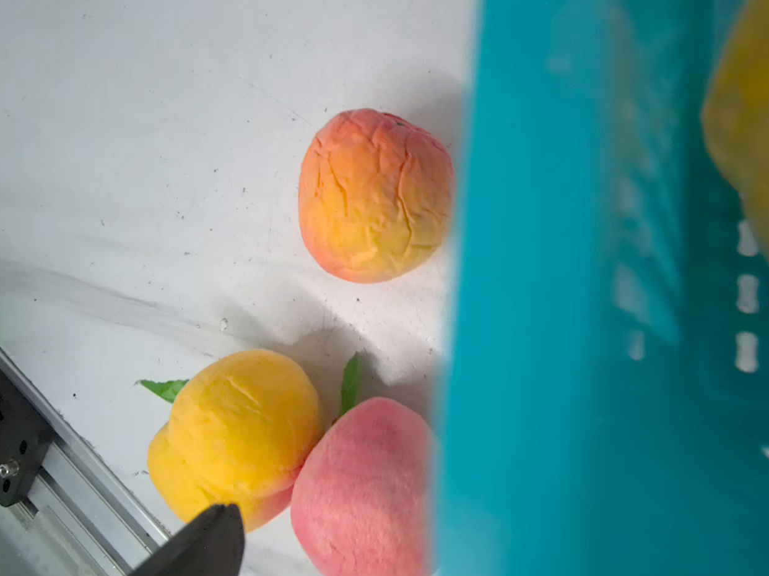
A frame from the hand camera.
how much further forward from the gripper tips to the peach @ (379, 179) about 3.7 inches
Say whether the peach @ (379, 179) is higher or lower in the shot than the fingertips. higher
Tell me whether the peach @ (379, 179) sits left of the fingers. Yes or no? yes
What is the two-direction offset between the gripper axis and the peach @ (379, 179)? left 0.9 inches, then up 2.1 inches
